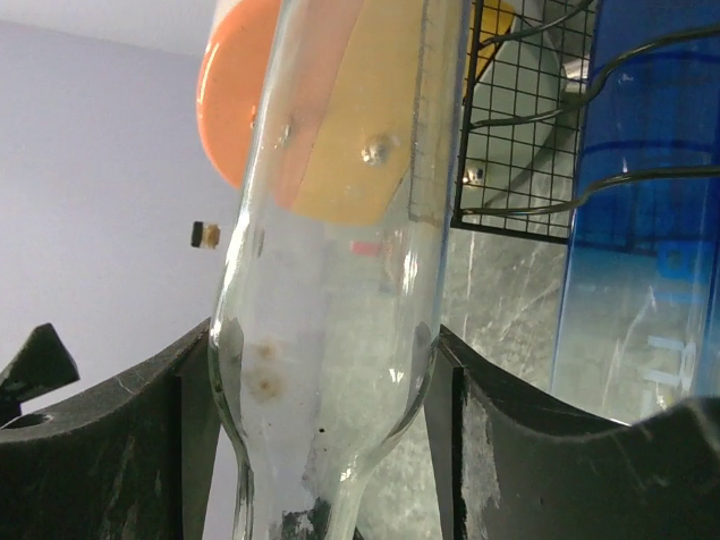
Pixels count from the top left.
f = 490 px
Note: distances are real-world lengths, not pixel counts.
- How much distance lies between the point at [379, 325] and the point at [628, 166], point to point? No need to be exact.
- Approximately 15 cm.
- how far away is the point at [555, 269] from the camera in this shot
No need to be exact.
- Depth: 35 cm.
- Report the depth value at the point at [268, 160]. No need to be exact.
- Maybe 11 cm.
- Depth of the point at [623, 43] from the viewer? No need to be exact.
- 21 cm.
